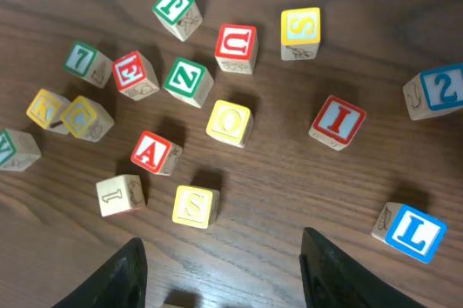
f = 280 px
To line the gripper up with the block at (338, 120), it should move 9.0cm to the right and 0.8cm up.
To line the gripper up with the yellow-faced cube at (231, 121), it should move 1.1cm to the right and 0.2cm up.
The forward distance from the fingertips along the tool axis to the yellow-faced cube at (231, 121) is 14.5cm.
